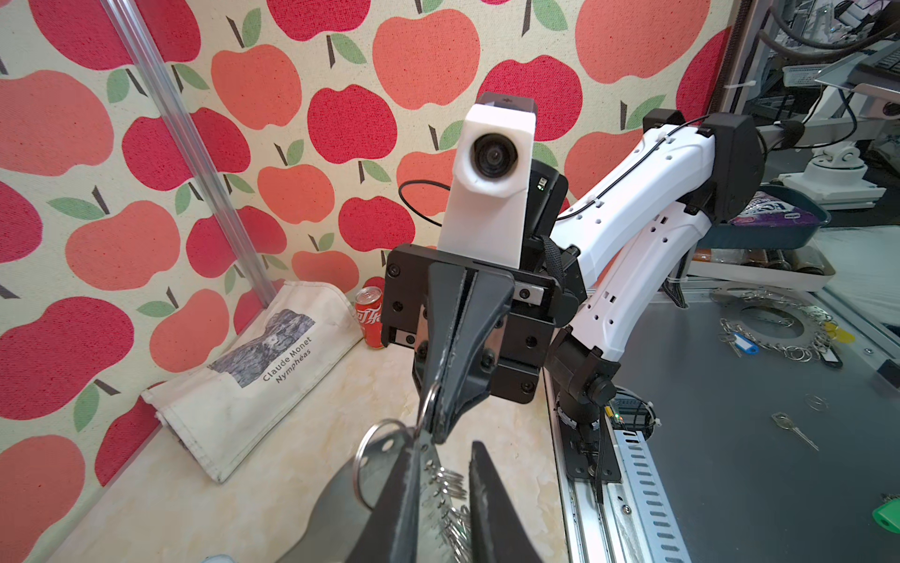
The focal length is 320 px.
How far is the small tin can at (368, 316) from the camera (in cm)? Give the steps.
Real size ≈ 11.8 cm
Endpoints: (368, 286), (369, 346)
Size in pixels = sqrt((369 - 368)^2 + (346 - 286)^2) = 60 px
Depth = focal length * real size / size in pixels = 320 * 11.8 / 60 = 62.9 cm
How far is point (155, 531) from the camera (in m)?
0.450
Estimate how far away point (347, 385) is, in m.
0.608
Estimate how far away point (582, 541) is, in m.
0.381
